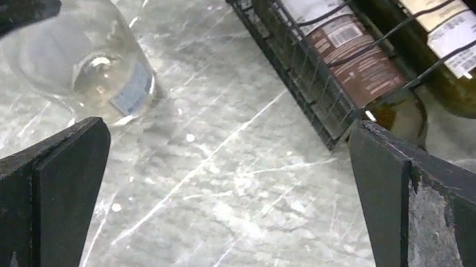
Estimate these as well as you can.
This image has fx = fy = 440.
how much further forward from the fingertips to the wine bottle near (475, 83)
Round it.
about 15 cm
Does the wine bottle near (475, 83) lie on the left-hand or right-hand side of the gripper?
right
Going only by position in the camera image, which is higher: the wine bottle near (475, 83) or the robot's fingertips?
the wine bottle near (475, 83)
